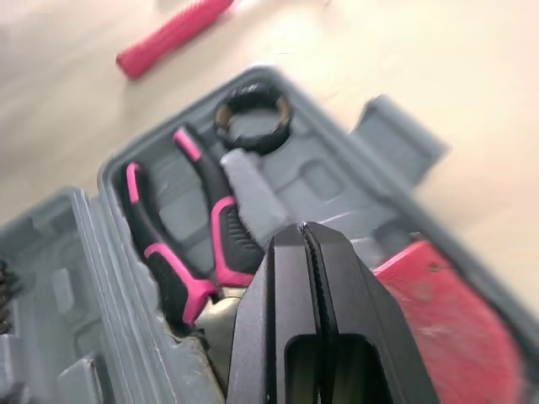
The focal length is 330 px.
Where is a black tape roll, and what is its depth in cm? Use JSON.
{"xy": [255, 96], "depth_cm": 19.7}
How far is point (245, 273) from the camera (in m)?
0.140
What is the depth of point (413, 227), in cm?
13.5
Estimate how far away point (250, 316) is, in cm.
6.4
